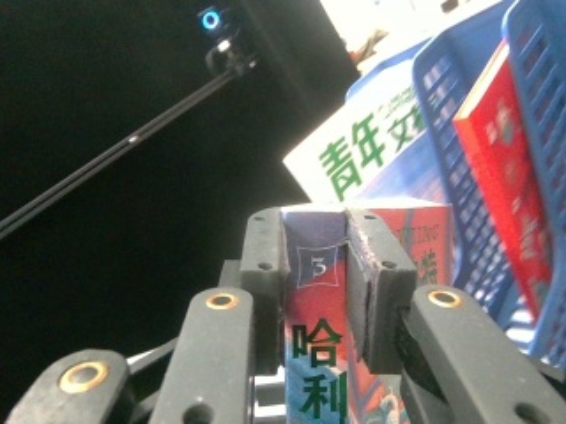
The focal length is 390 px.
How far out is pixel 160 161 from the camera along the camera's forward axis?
4.511 feet

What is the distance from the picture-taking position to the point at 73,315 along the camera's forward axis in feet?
3.965

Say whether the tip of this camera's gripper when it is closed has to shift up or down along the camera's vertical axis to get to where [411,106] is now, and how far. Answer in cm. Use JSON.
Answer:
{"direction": "up", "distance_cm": 11.9}

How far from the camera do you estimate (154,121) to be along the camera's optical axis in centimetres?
136.5

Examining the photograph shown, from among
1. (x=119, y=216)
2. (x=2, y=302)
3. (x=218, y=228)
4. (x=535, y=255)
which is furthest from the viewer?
(x=218, y=228)

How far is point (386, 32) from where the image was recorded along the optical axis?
1.956 m

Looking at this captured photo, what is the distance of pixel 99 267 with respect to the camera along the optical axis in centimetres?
125.4

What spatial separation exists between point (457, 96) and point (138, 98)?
1207 millimetres

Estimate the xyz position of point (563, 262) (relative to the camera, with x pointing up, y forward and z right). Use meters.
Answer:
(-0.041, 0.309, 0.225)

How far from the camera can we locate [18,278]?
1.129m

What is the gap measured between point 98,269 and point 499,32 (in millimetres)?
1257

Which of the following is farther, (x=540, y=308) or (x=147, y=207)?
(x=147, y=207)

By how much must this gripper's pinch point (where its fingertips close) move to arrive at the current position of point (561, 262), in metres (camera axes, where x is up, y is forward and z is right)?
(-0.033, 0.193, 0.214)

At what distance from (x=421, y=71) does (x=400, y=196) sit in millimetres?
127

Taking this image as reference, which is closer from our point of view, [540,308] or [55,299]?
[540,308]

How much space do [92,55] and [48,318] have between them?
34.01 inches

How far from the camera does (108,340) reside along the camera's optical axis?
4.146ft

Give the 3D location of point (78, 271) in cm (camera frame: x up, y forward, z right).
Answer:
(-19.1, 121.9, -65.6)

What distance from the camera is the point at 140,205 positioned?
4.376ft

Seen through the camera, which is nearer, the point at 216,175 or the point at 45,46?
the point at 45,46

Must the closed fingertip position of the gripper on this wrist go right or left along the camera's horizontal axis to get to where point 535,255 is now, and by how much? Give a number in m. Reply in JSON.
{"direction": "right", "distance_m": 0.188}

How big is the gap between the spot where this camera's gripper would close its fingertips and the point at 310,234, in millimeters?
10

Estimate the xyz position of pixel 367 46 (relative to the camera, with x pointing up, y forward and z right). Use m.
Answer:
(0.860, 2.001, 0.437)

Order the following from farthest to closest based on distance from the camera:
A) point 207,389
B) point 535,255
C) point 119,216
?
1. point 119,216
2. point 535,255
3. point 207,389

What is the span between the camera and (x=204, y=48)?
149.2cm

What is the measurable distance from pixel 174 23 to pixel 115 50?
0.822 ft

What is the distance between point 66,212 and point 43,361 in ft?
1.515
